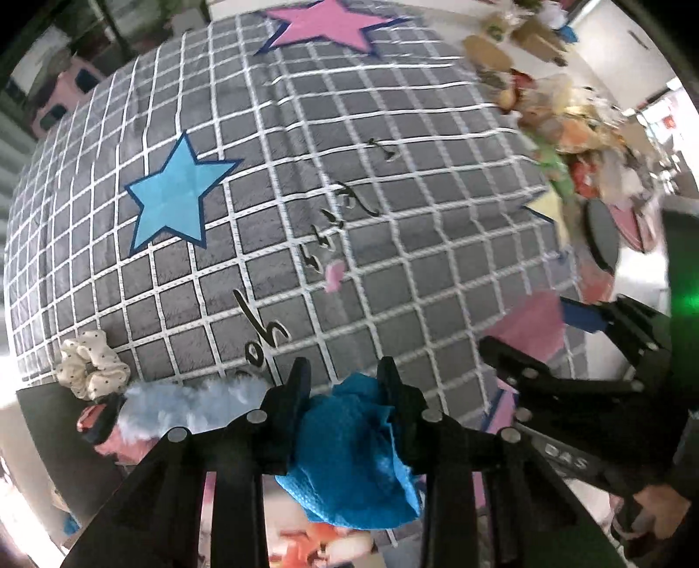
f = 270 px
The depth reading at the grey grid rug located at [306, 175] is 21.5 cm.
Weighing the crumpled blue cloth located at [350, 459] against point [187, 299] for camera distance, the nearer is the crumpled blue cloth located at [350, 459].
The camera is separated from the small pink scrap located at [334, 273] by 21.1 cm.
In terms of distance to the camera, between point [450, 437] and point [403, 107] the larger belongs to point [403, 107].
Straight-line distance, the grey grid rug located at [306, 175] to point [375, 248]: 8.9 cm.
